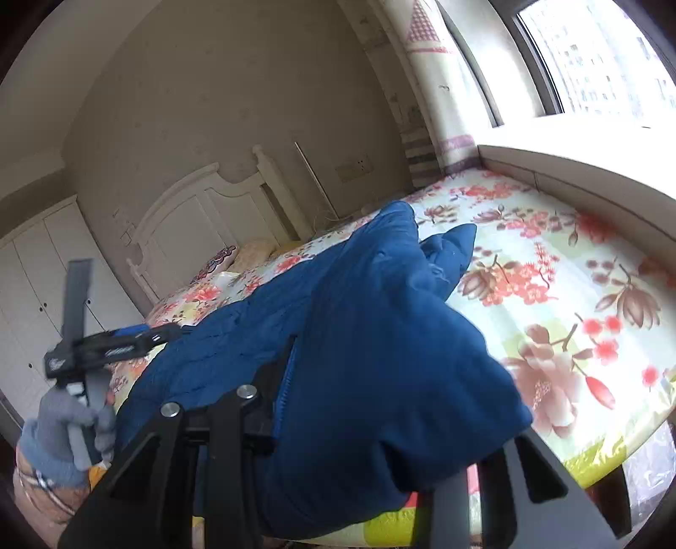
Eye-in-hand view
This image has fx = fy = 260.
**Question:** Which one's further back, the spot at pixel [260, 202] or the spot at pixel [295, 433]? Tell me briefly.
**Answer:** That's the spot at pixel [260, 202].

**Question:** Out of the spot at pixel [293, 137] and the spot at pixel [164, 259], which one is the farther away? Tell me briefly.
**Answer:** The spot at pixel [164, 259] is farther.

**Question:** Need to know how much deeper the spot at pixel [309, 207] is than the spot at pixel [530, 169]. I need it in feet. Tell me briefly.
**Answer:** 3.3 ft, approximately.

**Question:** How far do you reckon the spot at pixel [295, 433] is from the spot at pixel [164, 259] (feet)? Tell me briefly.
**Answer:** Estimated: 6.4 ft.

